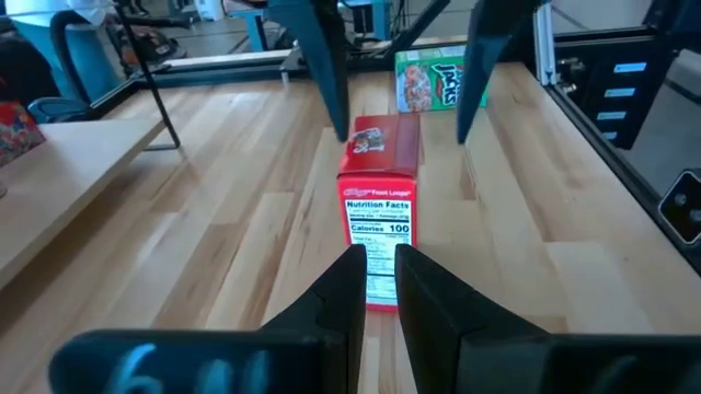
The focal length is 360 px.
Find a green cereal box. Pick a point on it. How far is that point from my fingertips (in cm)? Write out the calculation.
Where the fingertips would meet: at (385, 262), depth ≈ 11.0 cm
Green cereal box: at (427, 67), depth ≈ 45.6 cm
Forward = object depth - fingertip depth = 45.6 - 11.0 = 34.6 cm
Right of the fingertips ≈ 8.6 cm
Down from the fingertips ≈ -19.0 cm
Distance = √(forward² + right² + down²) = √(34.6² + 8.6² + (-19.0)²) = 40.4 cm
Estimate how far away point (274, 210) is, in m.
0.362
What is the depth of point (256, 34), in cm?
161.4
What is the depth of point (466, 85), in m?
0.180
